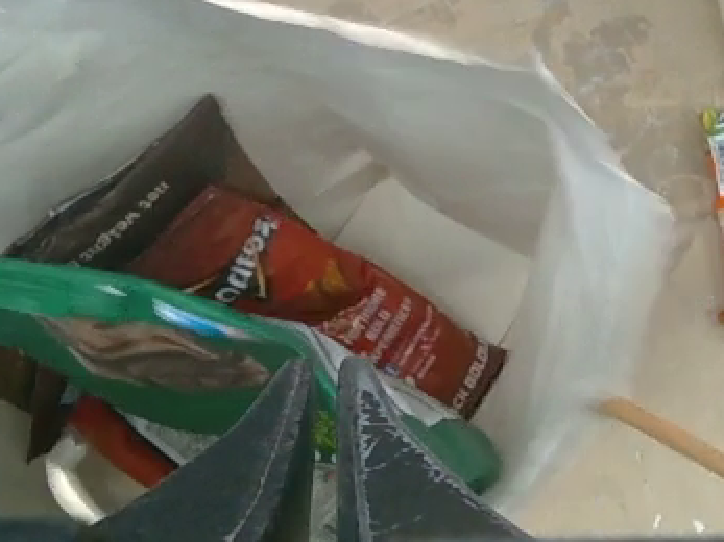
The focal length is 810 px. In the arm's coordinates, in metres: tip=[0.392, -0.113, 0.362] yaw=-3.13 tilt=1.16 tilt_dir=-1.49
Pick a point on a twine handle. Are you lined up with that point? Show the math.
Twine handle: pixel (716, 461)
Where the gripper would land, going straight down: (446, 465)
Offset right in the picture ≈ 0.149 m
Offset up in the picture ≈ 0.000 m
Picture right, in the arm's axes = (cos(yaw), sin(yaw)) = (cos(-3.13), sin(-3.13)) = (-1.000, -0.012)
Picture up, in the arm's axes = (-sin(yaw), cos(yaw)) = (0.012, -1.000)
Move = offset right × picture right + offset up × picture up = 0.149 × (-1.000, -0.012) + 0.000 × (0.012, -1.000) = (-0.149, -0.002) m
New position = tip + move = (0.392, -0.113) + (-0.149, -0.002) = (0.243, -0.115) m
Length of the move = √((-0.149)² + (-0.002)²) = 0.149 m
Lined up (within 0.02 m)? 0.149 ≥ 0.02, so no
